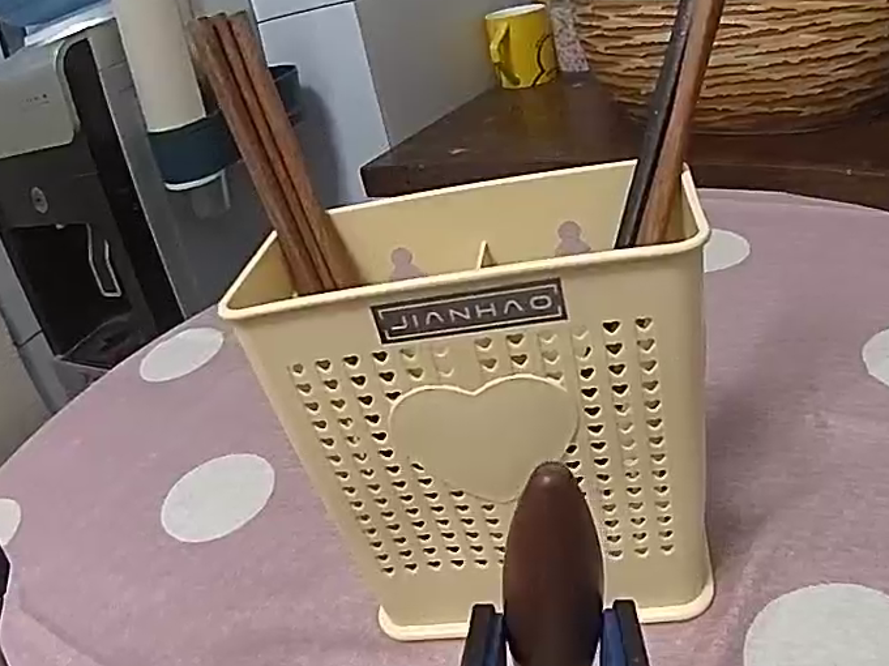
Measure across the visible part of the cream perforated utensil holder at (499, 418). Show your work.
True size ~ 13.0 cm
Edges: (280, 419), (701, 388)
Size in the image = sqrt((701 - 280)**2 + (419 - 388)**2) = 422 px
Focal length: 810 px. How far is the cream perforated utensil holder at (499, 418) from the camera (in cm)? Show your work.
Distance from the camera = focal length * true size / size in the image = 810 * 13.0 / 422 = 25.0 cm
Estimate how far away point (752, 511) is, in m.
0.335
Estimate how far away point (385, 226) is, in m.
0.272
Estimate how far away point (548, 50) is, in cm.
99.0
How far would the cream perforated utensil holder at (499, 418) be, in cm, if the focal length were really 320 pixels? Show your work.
Distance from the camera = focal length * true size / size in the image = 320 * 13.0 / 422 = 9.9 cm
